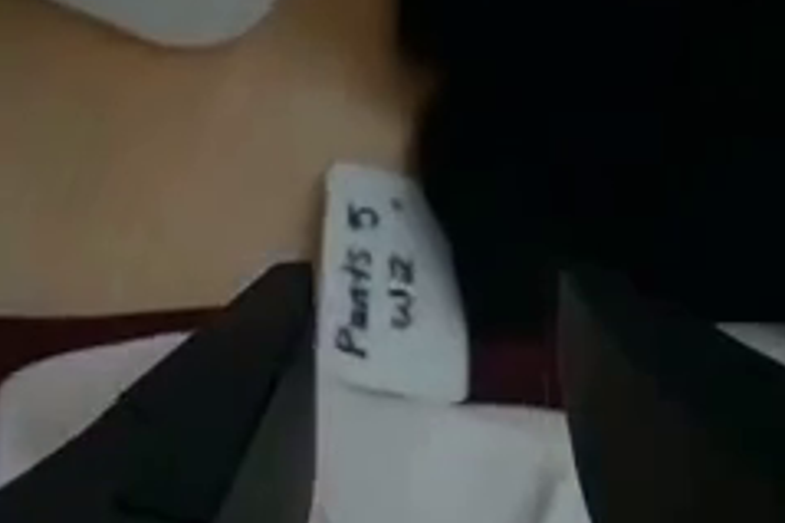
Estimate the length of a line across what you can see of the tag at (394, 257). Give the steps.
Actual size ≈ 4.7 cm
Edges: (394, 175), (394, 393)
Size in pixels = 393 - 175 = 218 px
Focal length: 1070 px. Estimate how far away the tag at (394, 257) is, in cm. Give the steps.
Depth = focal length · actual size / size in pixels = 1070 · 4.7 / 218 = 23.1 cm
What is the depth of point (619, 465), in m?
0.088
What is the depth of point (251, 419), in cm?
7.2
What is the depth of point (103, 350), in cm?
20.9
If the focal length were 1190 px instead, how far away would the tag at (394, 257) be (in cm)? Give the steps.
Depth = focal length · actual size / size in pixels = 1190 · 4.7 / 218 = 25.7 cm
